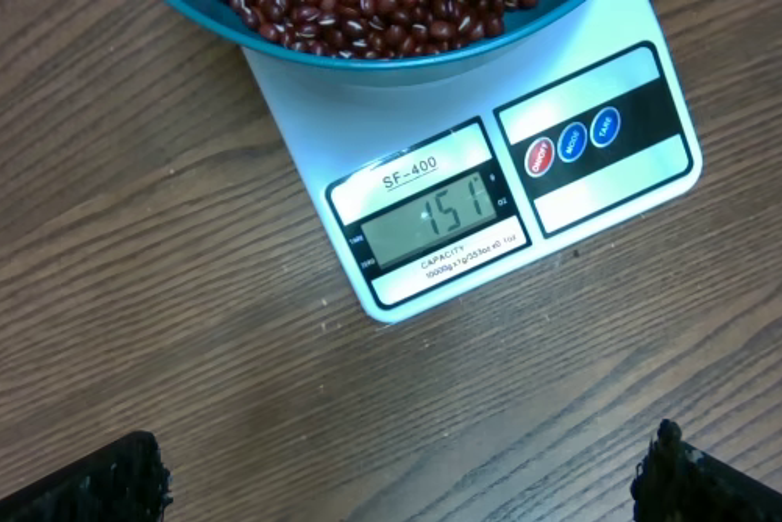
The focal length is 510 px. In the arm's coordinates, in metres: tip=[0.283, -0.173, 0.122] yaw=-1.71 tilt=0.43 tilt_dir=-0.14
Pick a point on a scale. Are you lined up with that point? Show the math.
Scale: at (470, 169)
Spot straight below the gripper: (410, 351)
Gap right in the image ≈ 0.024 m
Gap up in the image ≈ 0.077 m
Image right, in the arm's axes = (cos(yaw), sin(yaw)) = (cos(-1.71), sin(-1.71)) = (-0.139, -0.990)
Image up, in the arm's axes = (-sin(yaw), cos(yaw)) = (0.990, -0.139)
Move = gap right × image right + gap up × image up = 0.024 × (-0.139, -0.990) + 0.077 × (0.990, -0.139) = (0.073, -0.034) m
New position = tip + move = (0.283, -0.173) + (0.073, -0.034) = (0.356, -0.207) m
Length of the move = √(0.073² + (-0.034)²) = 0.081 m
Lined up (within 0.02 m)? 0.081 ≥ 0.02, so no
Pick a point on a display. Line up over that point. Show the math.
Display: at (453, 208)
Spot straight below the gripper: (410, 351)
Gap right in the image ≈ 0.018 m
Gap up in the image ≈ 0.061 m
Image right, in the arm's axes = (cos(yaw), sin(yaw)) = (cos(-1.71), sin(-1.71)) = (-0.139, -0.990)
Image up, in the arm's axes = (-sin(yaw), cos(yaw)) = (0.990, -0.139)
Move = gap right × image right + gap up × image up = 0.018 × (-0.139, -0.990) + 0.061 × (0.990, -0.139) = (0.058, -0.026) m
New position = tip + move = (0.283, -0.173) + (0.058, -0.026) = (0.341, -0.199) m
Length of the move = √(0.058² + (-0.026)²) = 0.064 m
Lined up to begin with (within 0.02 m)? 0.064 ≥ 0.02, so no
